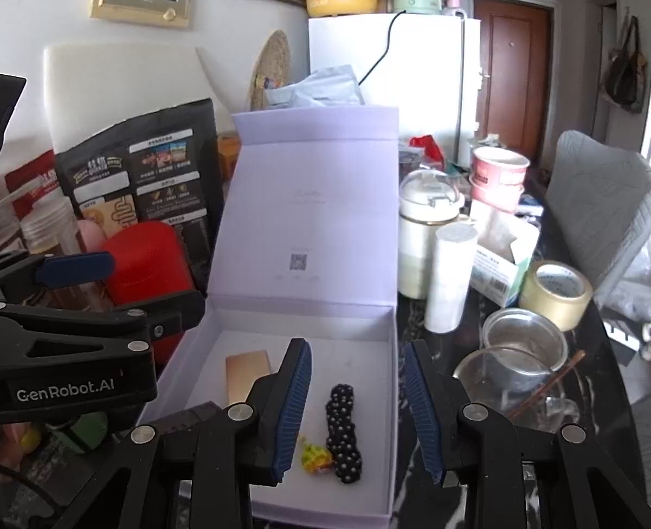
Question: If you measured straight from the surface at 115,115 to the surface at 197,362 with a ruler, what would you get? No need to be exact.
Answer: 40 cm

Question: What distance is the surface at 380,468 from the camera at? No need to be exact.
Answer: 25 cm

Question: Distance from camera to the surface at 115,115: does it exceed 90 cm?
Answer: no

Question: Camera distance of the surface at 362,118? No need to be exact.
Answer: 40 cm

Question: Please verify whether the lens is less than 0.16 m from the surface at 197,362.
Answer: no

